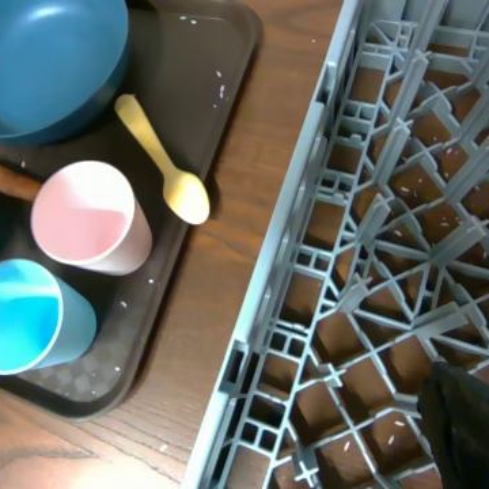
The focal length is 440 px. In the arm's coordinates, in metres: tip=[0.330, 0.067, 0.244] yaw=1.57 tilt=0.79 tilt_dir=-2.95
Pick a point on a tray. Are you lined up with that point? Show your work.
Tray: at (194, 35)
Spot straight below the gripper: (262, 400)
Error right in the image ≈ -0.050 m
Error up in the image ≈ 0.344 m
Image right, in the arm's axes = (cos(yaw), sin(yaw)) = (cos(1.57), sin(1.57)) = (0.001, 1.000)
Image up, in the arm's axes = (-sin(yaw), cos(yaw)) = (-1.000, 0.001)
Move = error right · image right + error up · image up = -0.050 · (0.001, 1.000) + 0.344 · (-1.000, 0.001) = (-0.344, -0.050) m
Goal = tip + move = (0.330, 0.067) + (-0.344, -0.050) = (-0.014, 0.017) m
Distance to move = √((-0.344)² + (-0.050)²) = 0.348 m
Lined up (within 0.02 m)? 0.348 ≥ 0.02, so no
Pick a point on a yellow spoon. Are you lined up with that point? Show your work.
Yellow spoon: at (186, 196)
Spot straight below the gripper: (262, 400)
Error right in the image ≈ -0.053 m
Error up in the image ≈ 0.160 m
Image right, in the arm's axes = (cos(yaw), sin(yaw)) = (cos(1.57), sin(1.57)) = (0.001, 1.000)
Image up, in the arm's axes = (-sin(yaw), cos(yaw)) = (-1.000, 0.001)
Move = error right · image right + error up · image up = -0.053 · (0.001, 1.000) + 0.160 · (-1.000, 0.001) = (-0.160, -0.053) m
Goal = tip + move = (0.330, 0.067) + (-0.160, -0.053) = (0.170, 0.014) m
Distance to move = √((-0.160)² + (-0.053)²) = 0.169 m
Lined up (within 0.02 m)? 0.169 ≥ 0.02, so no
